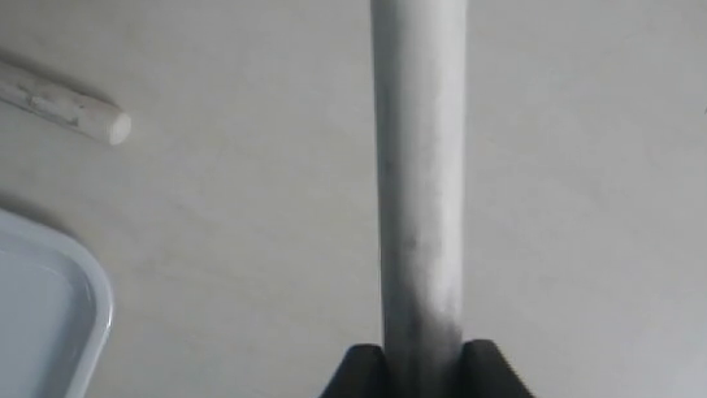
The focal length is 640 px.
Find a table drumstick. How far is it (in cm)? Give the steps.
Pixel: (63, 108)
Edge pixels: (53, 121), (67, 87)
Apparent size = sqrt((67 - 53)**2 + (121 - 87)**2) = 37 px
Real size ~ 1.4 cm
Depth = focal length * real size / apparent size = 640 * 1.4 / 37 = 24.2 cm
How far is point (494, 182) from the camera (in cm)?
28.2
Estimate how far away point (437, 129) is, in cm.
9.3
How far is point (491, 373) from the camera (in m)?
0.10
